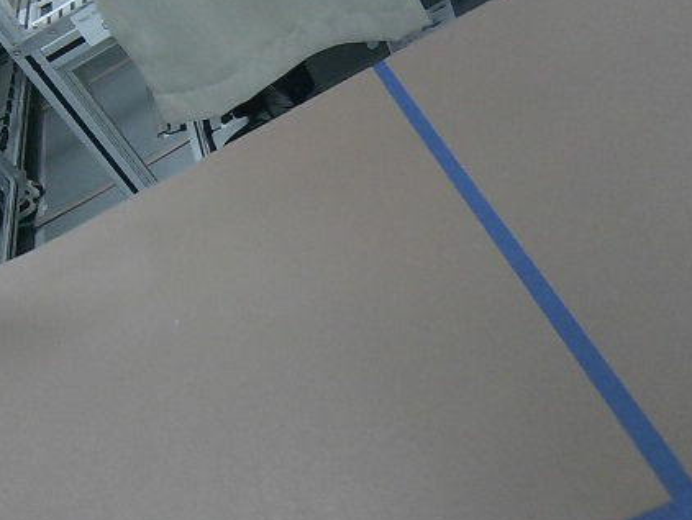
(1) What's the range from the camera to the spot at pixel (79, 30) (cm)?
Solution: 106.0
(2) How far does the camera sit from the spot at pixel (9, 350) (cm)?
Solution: 52.7
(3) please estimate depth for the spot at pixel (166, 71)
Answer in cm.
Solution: 109.4
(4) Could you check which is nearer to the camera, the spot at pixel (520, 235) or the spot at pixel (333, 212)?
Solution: spot at pixel (520, 235)
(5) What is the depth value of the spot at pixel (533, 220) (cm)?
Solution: 41.4
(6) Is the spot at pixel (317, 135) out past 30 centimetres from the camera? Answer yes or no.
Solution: Yes.
